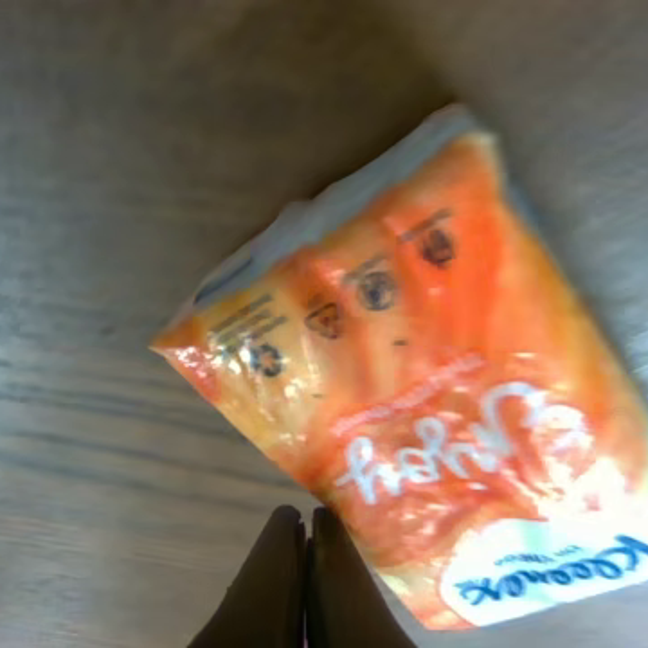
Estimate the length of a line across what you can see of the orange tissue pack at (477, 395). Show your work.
True size ≈ 5.1 cm
Edge pixels: (315, 494), (597, 323)
Size in the image = √((597 - 315)² + (494 - 323)²) = 330 px
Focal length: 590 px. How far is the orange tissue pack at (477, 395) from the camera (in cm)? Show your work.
Distance = focal length × true size / size in the image = 590 × 5.1 / 330 = 9.1 cm
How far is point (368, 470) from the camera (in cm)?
9.3
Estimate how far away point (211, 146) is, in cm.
9.2
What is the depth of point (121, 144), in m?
0.09
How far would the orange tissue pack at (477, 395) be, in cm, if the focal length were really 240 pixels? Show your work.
Distance = focal length × true size / size in the image = 240 × 5.1 / 330 = 3.7 cm
